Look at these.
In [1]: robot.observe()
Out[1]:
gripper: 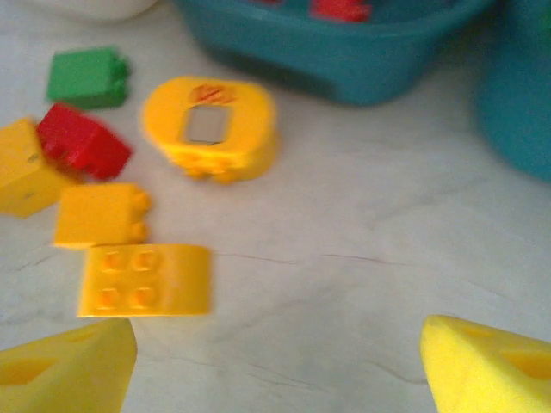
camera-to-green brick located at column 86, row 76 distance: 0.190 metres
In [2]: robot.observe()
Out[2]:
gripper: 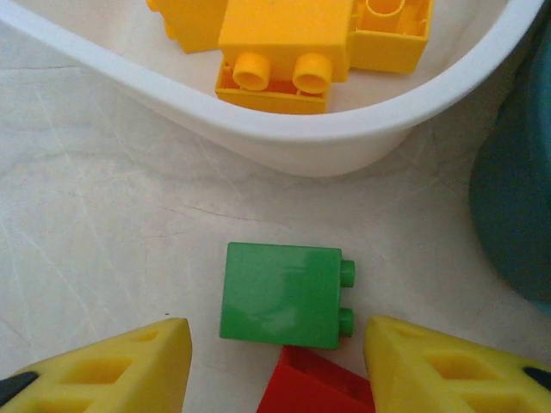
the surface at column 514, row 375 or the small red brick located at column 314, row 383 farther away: the small red brick located at column 314, row 383
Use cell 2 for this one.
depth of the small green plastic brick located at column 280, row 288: 0.110 metres
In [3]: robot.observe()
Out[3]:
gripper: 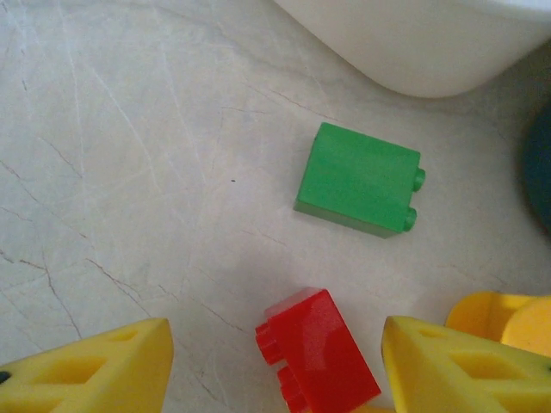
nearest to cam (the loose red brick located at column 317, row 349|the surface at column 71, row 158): the loose red brick located at column 317, row 349
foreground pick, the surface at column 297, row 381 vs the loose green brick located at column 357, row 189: the surface at column 297, row 381
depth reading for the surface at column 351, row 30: 0.120 metres
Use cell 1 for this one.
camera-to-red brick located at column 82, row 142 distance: 0.159 metres
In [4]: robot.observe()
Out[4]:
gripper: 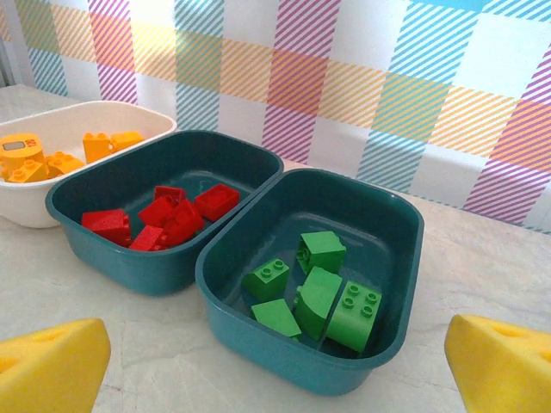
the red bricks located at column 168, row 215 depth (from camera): 0.364 metres
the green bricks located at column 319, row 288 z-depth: 0.300 metres
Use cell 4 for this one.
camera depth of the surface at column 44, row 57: 0.676 metres
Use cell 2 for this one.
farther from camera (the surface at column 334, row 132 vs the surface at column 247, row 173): the surface at column 247, row 173
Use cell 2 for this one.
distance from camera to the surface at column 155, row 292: 0.132 metres
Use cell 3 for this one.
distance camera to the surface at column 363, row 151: 0.122 metres
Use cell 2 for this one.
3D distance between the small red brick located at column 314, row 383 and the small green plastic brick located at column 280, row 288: 0.029 metres
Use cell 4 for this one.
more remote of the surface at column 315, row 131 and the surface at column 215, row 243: the surface at column 315, row 131
